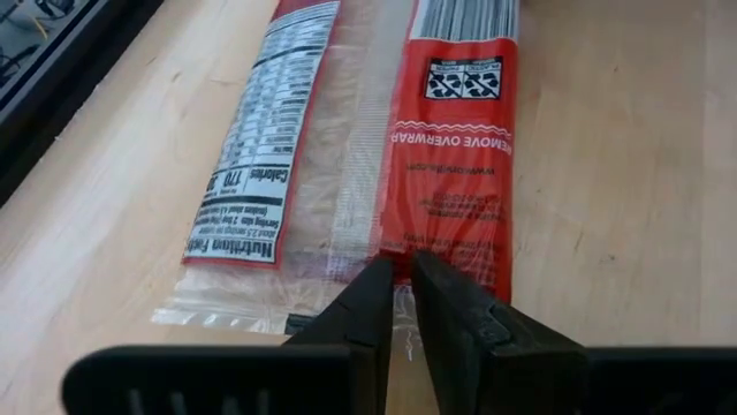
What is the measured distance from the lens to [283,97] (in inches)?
3.92

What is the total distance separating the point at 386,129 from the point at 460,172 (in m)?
0.021

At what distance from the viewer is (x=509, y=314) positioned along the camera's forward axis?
0.225 ft

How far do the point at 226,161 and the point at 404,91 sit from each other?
0.050 metres

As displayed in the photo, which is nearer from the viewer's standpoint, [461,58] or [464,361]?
[464,361]

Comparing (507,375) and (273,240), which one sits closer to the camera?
(507,375)

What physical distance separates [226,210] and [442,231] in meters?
0.053

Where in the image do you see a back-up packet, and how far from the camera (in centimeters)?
[448,150], 8.8 centimeters

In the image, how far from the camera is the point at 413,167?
0.290ft

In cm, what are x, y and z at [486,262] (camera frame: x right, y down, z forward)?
(2.6, 1.1, 8.3)

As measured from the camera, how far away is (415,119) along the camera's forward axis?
0.091m

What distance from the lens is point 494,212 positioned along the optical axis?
0.275ft

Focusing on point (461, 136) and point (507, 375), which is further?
point (461, 136)

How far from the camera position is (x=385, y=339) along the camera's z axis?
76mm

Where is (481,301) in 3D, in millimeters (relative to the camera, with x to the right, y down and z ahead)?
(22, 18, 73)

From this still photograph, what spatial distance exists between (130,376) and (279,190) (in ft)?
0.196

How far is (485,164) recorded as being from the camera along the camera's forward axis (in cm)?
8.6

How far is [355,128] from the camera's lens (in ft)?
0.309
